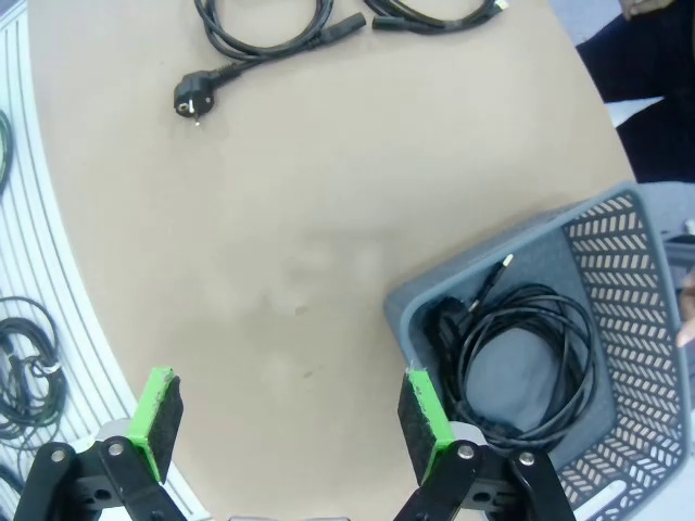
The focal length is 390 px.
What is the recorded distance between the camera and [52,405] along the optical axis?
1.070ft

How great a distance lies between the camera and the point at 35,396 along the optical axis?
330 millimetres

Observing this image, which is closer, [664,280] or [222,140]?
[664,280]

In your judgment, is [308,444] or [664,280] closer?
[664,280]

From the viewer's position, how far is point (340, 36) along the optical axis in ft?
1.07

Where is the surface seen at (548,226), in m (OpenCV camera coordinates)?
(0.131, -0.029, 0.233)

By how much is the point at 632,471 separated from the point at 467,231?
1.043 ft

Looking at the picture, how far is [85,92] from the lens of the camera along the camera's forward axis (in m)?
0.32

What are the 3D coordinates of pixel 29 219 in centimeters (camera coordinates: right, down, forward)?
(-34.2, -5.5, 32.5)

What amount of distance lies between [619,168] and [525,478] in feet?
1.42

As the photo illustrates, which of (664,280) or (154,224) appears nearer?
(664,280)

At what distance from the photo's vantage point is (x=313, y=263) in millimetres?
348

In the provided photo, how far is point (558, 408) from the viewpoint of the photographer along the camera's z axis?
36.2 cm

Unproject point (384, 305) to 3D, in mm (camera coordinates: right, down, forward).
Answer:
(32, 30, 342)

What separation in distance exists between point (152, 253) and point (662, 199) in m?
1.83

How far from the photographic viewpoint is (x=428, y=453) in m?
0.10

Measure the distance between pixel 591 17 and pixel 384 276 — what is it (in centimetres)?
163.6

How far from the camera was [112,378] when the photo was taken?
13.26 inches

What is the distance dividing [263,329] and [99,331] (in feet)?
0.56

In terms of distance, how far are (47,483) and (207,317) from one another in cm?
28.4

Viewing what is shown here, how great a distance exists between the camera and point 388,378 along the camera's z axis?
35.7 cm
